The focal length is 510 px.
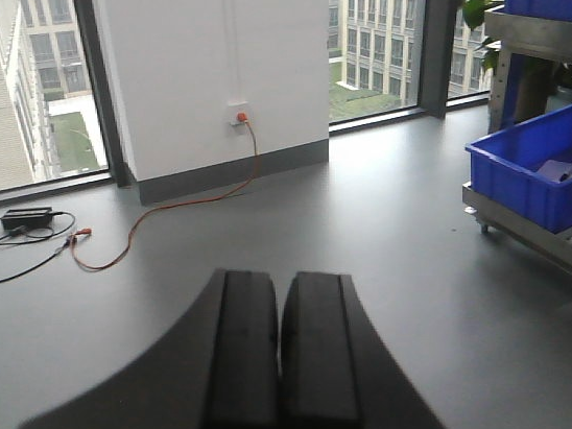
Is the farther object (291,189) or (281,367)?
(291,189)

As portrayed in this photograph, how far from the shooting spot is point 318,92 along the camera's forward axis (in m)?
2.28

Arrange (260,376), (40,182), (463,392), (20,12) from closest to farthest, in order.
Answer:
(260,376) < (463,392) < (20,12) < (40,182)

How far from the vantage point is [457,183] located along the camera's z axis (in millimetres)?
2188

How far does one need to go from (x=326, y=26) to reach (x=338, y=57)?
1.483 ft

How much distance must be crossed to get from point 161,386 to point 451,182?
2234 millimetres

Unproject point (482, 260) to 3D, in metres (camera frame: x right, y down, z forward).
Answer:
(0.626, 0.145, 1.678)

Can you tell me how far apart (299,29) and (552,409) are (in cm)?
162.4

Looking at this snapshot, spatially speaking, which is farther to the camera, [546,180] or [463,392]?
[546,180]

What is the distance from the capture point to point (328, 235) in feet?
6.07

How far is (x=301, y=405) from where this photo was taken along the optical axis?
7.9 centimetres

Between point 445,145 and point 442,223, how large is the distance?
78.8 centimetres

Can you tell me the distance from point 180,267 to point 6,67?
1.15m

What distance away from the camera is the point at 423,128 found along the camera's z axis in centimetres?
276.2

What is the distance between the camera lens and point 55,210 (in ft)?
6.95

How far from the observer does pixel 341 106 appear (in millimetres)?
2753

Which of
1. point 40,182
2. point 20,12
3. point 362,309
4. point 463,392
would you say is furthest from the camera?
point 40,182

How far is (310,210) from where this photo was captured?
2024 millimetres

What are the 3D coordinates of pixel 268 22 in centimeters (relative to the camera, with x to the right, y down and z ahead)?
(-7.0, -78.1, 206.0)

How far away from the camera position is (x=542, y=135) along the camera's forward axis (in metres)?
1.71

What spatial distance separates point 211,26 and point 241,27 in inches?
4.95

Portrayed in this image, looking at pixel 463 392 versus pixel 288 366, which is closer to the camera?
pixel 288 366

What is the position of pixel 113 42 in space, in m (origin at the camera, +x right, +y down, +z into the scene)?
(-0.629, -0.629, 1.835)
